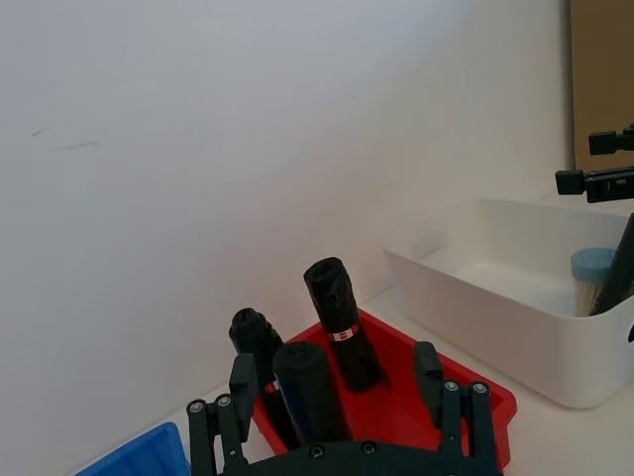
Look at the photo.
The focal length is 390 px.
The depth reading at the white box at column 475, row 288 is 38cm.
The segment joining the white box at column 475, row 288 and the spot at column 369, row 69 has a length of 35cm.
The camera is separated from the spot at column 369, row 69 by 56cm.
